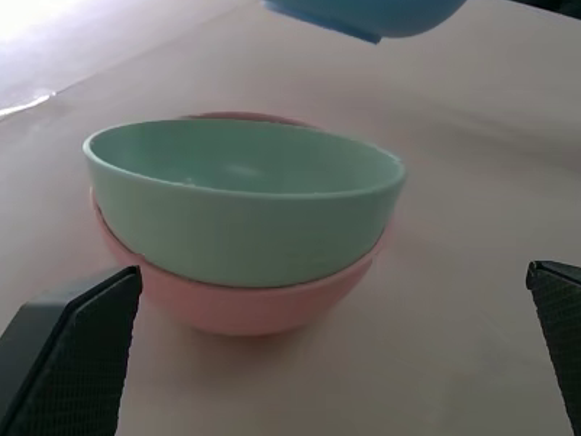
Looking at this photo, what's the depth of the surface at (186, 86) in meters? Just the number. 0.422
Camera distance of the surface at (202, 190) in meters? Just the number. 0.181
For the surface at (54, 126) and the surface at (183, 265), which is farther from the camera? surface at (54, 126)
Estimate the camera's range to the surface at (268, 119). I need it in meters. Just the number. 0.290
